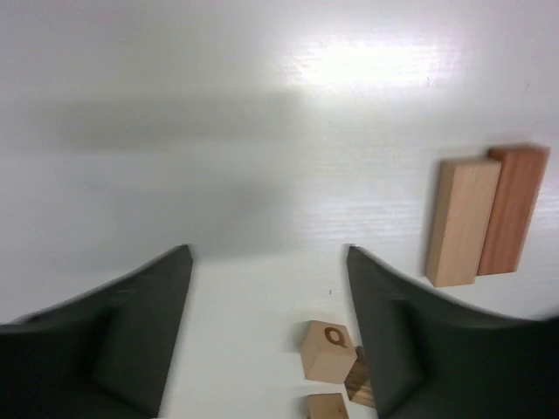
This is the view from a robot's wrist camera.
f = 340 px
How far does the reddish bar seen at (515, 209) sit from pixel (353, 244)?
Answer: 10.6 centimeters
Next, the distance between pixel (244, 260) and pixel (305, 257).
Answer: 4.1 centimeters
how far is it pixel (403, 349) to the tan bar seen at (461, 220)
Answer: 16.4 centimeters
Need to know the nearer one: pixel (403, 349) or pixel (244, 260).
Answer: pixel (403, 349)
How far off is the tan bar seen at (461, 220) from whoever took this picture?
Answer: 21.8 centimeters
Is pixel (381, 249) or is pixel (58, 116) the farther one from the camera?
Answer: pixel (381, 249)
